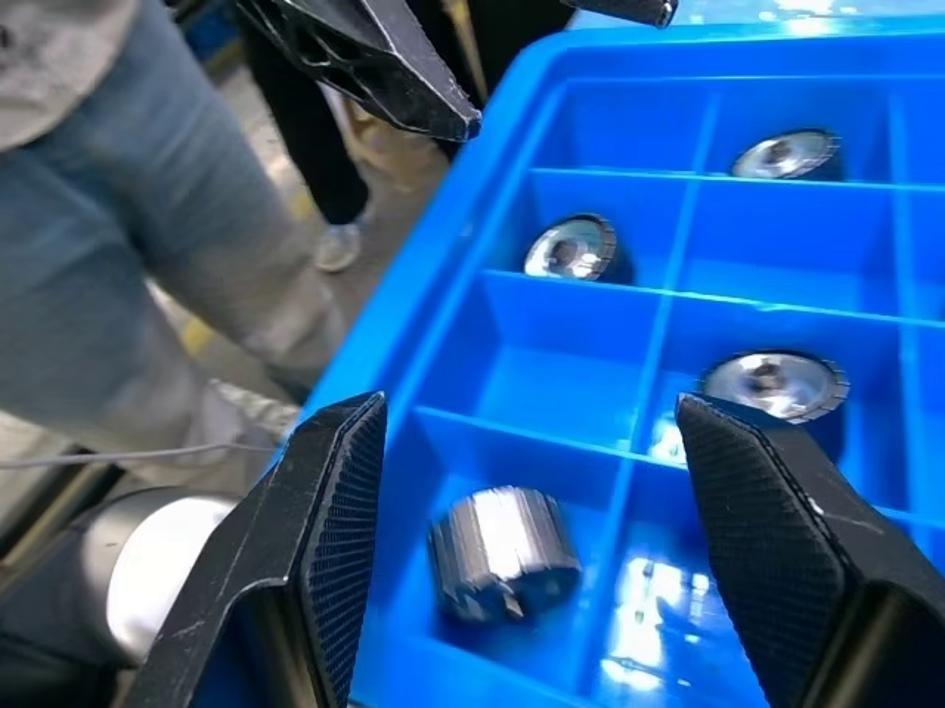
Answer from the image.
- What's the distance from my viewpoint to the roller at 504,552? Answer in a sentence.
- The z-distance from the camera to the roller at 504,552 is 13.4cm.
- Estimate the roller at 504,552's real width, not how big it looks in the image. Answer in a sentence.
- Measured across, the roller at 504,552 comes to 3.4cm.
